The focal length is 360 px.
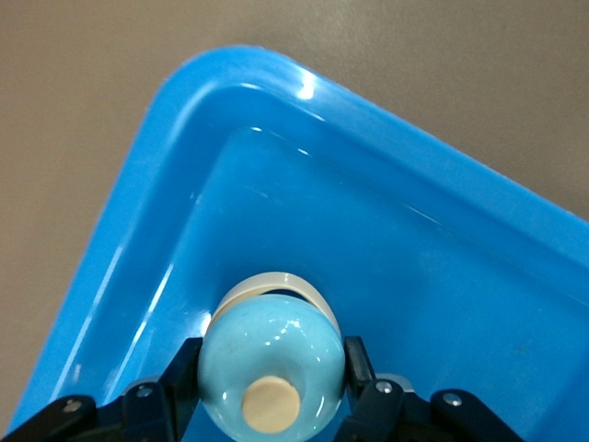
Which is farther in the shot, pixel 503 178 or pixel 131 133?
pixel 131 133

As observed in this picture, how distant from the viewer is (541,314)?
0.527 ft

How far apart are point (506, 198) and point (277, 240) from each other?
0.09m

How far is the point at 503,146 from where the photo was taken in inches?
6.04

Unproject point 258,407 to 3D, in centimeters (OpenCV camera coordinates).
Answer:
(-1.3, 6.2, 11.8)

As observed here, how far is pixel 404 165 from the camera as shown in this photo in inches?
4.89

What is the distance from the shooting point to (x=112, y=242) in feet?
0.43

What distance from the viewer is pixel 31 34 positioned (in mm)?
155

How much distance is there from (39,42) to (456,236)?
20.3 centimetres

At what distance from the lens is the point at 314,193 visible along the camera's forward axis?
15.8 centimetres

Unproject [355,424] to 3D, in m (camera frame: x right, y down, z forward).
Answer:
(0.015, 0.051, 0.089)

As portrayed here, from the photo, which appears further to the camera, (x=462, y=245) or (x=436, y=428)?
(x=462, y=245)

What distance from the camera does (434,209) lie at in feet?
0.48

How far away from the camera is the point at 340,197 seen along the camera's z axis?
0.16 metres

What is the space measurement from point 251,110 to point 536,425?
7.73 inches

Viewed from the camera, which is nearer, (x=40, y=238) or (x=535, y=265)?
(x=535, y=265)

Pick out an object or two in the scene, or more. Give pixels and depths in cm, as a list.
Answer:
- light blue bell (271, 354): 12.4 cm

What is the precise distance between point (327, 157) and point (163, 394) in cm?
10.7
